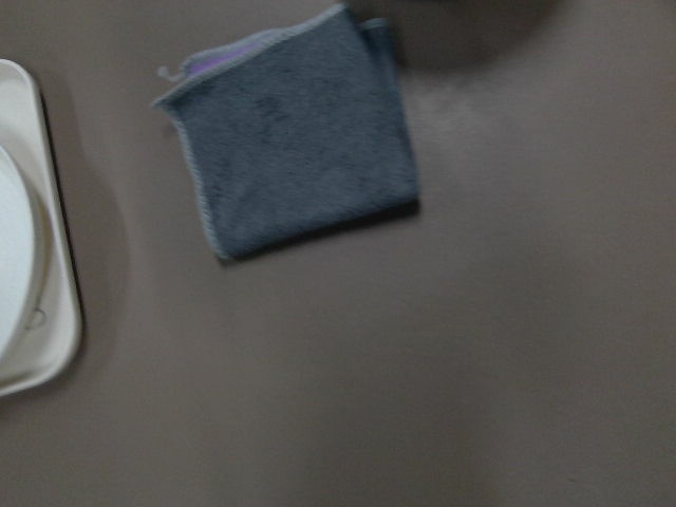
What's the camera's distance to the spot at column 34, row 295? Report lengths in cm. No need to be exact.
32 centimetres.
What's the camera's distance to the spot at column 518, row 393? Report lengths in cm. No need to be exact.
27 centimetres.
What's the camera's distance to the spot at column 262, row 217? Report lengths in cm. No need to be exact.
30 centimetres.
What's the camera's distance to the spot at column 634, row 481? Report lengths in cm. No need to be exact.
25 centimetres.
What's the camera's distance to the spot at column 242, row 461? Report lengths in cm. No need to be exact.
29 centimetres.
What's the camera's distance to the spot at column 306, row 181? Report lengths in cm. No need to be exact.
29 centimetres.
